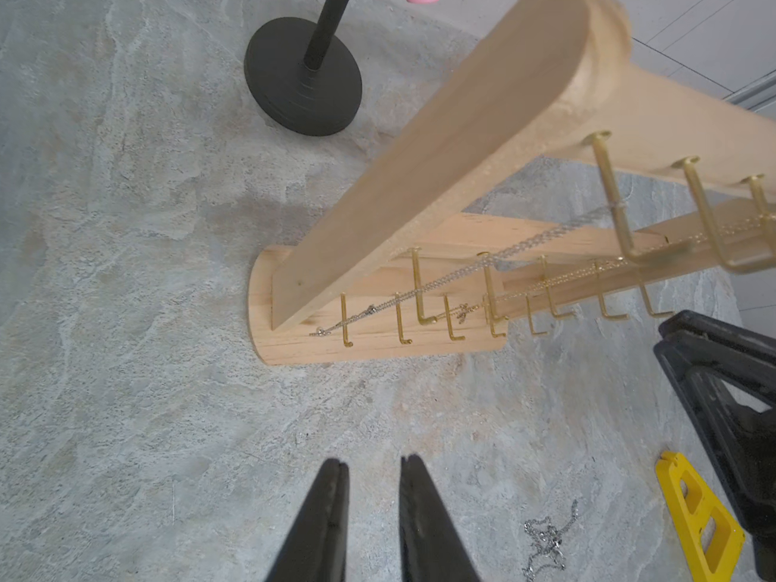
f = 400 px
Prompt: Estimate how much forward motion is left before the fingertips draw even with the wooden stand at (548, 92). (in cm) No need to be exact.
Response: Roughly 2 centimeters ahead of the tips.

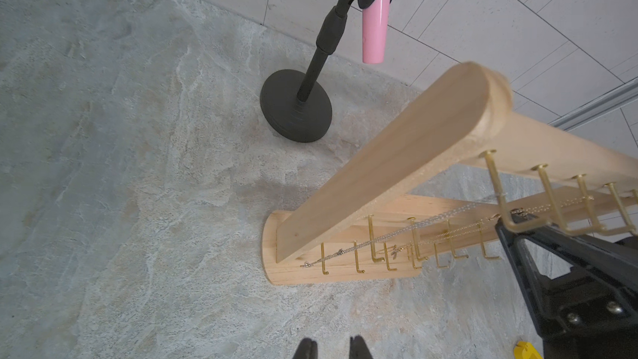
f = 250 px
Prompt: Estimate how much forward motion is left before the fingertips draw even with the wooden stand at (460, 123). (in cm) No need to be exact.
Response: Roughly 2 centimeters ahead of the tips.

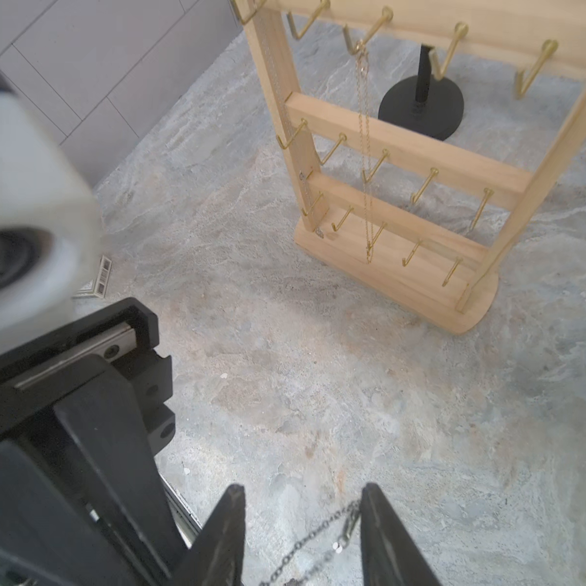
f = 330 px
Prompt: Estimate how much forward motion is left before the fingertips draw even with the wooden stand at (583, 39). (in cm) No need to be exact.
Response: Roughly 11 centimeters ahead of the tips.

